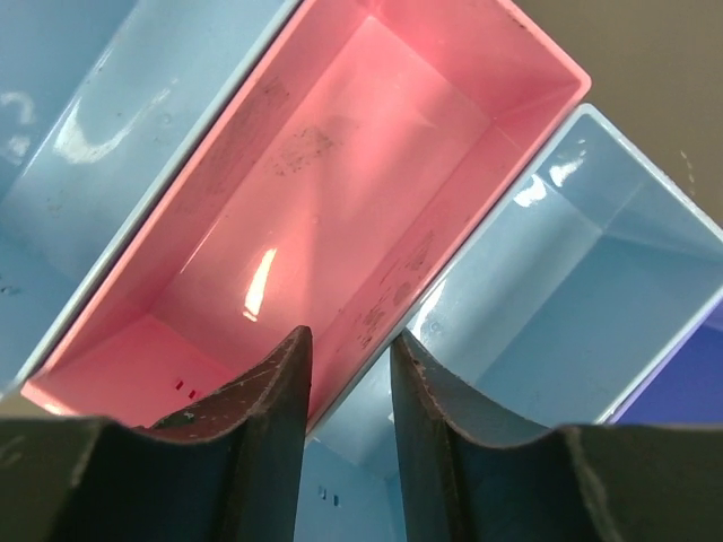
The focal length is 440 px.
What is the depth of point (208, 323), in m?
0.200
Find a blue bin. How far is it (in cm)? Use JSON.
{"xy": [114, 87], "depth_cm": 17.4}
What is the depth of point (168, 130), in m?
0.179
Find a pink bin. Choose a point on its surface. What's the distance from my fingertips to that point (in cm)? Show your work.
Where the fingertips would meet: pixel (350, 334), depth ≈ 14.9 cm
Pink bin: pixel (388, 117), depth ≈ 18.9 cm
Ahead = object depth − fingertip depth = 18.9 − 14.9 = 4.0 cm
Right of the fingertips ≈ 1.5 cm
Down from the fingertips ≈ -8.7 cm
Distance = √(ahead² + right² + down²) = √(4.0² + 1.5² + (-8.7)²) = 9.7 cm
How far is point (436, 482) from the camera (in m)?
0.062
